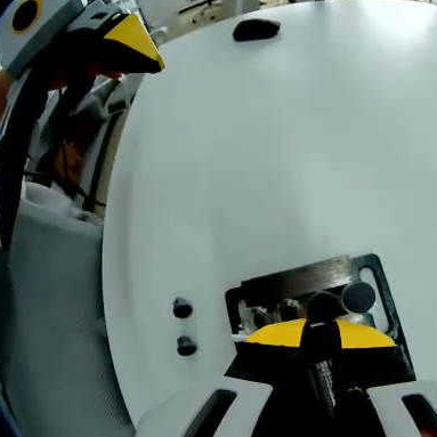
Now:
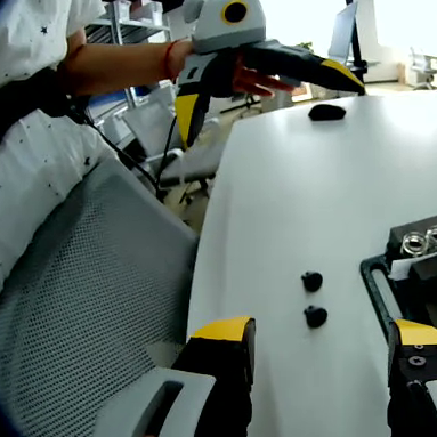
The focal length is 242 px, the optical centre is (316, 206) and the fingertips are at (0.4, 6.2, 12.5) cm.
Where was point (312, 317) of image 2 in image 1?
[181, 350]
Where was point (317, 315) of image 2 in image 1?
[185, 348]
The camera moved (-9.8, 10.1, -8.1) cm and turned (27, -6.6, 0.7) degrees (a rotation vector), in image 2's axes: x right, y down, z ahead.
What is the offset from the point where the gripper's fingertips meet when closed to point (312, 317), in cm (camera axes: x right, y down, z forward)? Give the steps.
Match in image 1: (181, 350)
Lens distortion: too large to triangulate
Depth by eye ≈ 17.8 cm
Right of the camera ≈ -0.4 cm
Down from the camera ≈ 8.8 cm
From the fingertips = (right, down, depth) - fingertips = (-0.4, 8.8, 17.8) - (0.4, 6.2, 12.5) = (-0.8, 2.6, 5.3) cm
Between the fingers? no
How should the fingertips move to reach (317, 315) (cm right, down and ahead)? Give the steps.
Match in image 1: (185, 348)
Lens distortion: too large to triangulate
Depth by eye ≈ 17.9 cm
Right of the camera ≈ 0.1 cm
Down from the camera ≈ 8.7 cm
From the fingertips = (right, down, depth) - fingertips = (0.1, 8.7, 17.9) - (0.4, 6.2, 12.5) = (-0.3, 2.5, 5.4) cm
Between the fingers? no
